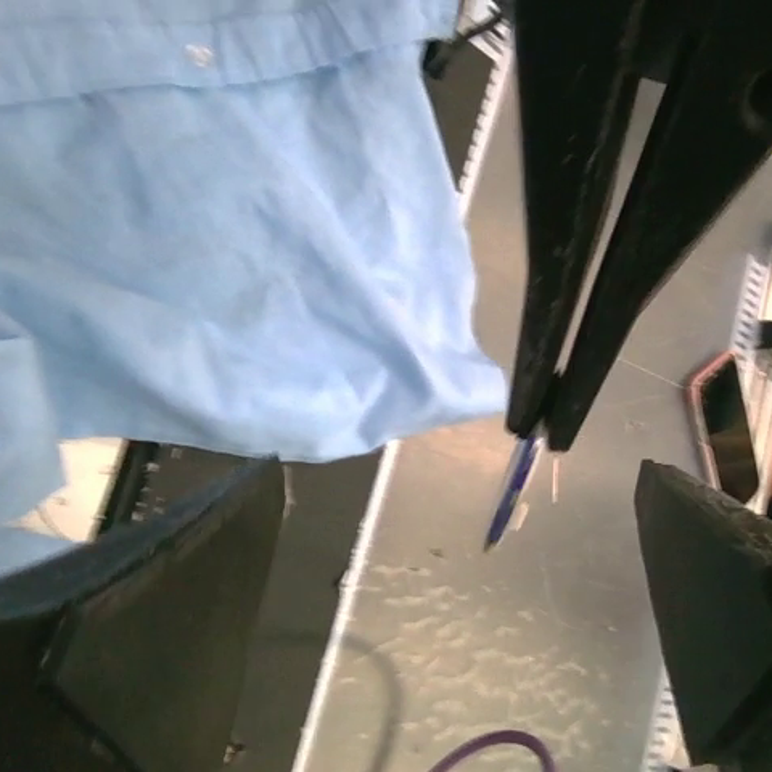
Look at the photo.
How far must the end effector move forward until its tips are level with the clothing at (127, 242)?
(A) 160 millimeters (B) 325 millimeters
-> A
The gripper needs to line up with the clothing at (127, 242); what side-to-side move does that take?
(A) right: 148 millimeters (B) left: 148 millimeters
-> B
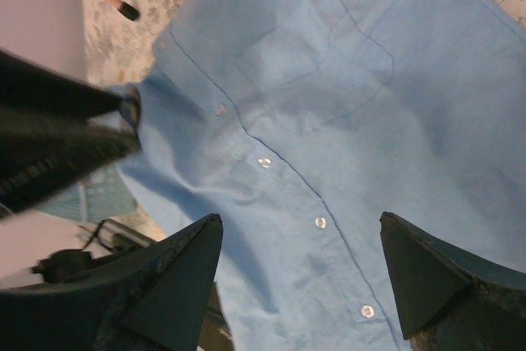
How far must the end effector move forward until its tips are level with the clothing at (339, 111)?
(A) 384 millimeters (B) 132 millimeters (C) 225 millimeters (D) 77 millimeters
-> B
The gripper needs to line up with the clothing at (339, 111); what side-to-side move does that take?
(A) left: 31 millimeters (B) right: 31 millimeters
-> B
